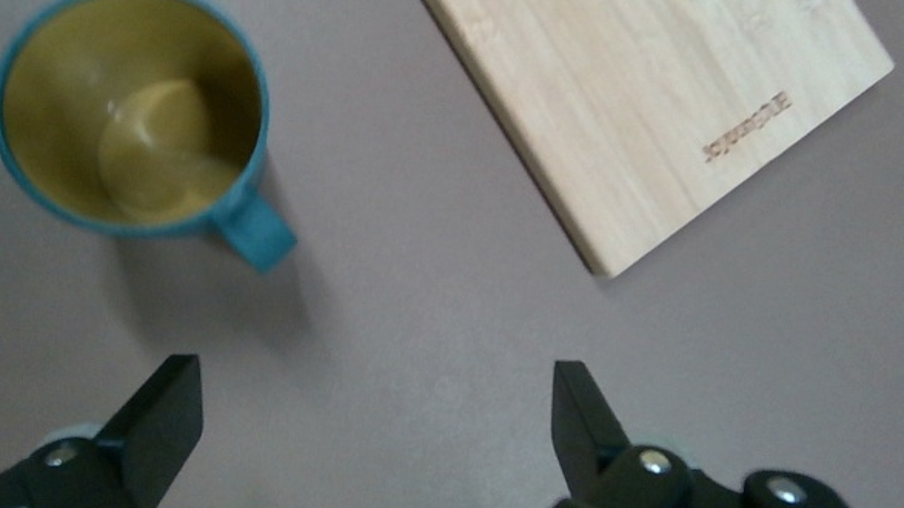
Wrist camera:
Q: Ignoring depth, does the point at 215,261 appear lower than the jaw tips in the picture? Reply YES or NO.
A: NO.
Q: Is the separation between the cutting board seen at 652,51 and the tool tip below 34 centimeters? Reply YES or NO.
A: YES
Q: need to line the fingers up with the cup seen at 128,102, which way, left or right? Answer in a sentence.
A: The cup seen at 128,102 is positioned to the gripper's left.
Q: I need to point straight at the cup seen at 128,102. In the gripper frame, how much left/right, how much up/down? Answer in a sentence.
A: To line the gripper up with the cup seen at 128,102 in its own frame, it should move 12.2 centimeters to the left and 8.2 centimeters up.
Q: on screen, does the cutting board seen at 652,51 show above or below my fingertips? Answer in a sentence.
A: The cutting board seen at 652,51 appears above the fingertips in the picture.
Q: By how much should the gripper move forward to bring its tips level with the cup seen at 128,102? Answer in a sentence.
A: The forward offset of the cup seen at 128,102 from the gripper's fingertips along the approach axis is 11.7 centimeters.
